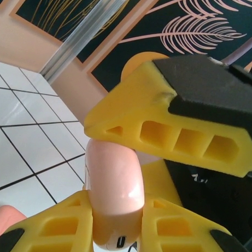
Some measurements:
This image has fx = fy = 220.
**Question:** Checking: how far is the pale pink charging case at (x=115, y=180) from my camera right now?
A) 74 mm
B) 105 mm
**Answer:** A

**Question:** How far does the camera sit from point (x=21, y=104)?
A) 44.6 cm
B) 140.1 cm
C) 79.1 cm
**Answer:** A

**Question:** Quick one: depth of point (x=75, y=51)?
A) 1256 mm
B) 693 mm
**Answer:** B

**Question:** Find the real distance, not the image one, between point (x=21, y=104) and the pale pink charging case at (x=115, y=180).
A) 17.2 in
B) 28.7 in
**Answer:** A

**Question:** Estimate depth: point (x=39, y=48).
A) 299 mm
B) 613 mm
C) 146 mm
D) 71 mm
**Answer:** B

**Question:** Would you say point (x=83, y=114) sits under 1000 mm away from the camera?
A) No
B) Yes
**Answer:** B

